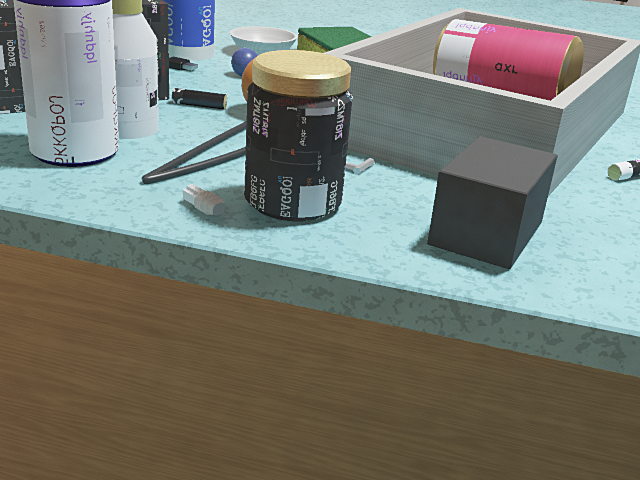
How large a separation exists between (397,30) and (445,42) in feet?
0.177

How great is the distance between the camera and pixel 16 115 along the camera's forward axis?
654mm

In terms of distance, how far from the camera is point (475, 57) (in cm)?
68.0

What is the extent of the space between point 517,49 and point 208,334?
1.016 m

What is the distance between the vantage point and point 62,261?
173.8cm

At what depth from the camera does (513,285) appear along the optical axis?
460 mm

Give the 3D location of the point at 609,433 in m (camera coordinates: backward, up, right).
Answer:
(-1.356, -0.345, 0.517)

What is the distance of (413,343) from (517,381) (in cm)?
21.8

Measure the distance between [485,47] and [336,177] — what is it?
25.3 cm

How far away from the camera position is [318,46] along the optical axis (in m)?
0.869

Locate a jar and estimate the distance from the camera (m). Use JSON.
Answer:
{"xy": [297, 134], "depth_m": 0.479}

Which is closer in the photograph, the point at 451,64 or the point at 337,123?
the point at 337,123

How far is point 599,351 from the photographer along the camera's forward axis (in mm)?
434

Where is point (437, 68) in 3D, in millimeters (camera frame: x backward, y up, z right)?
(-703, 159, 109)

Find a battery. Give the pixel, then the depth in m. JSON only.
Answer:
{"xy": [199, 98], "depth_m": 0.703}

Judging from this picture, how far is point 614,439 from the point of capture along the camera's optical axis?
4.406 ft

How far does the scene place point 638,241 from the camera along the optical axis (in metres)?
0.528

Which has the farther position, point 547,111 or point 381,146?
point 381,146

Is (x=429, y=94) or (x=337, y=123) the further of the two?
(x=429, y=94)
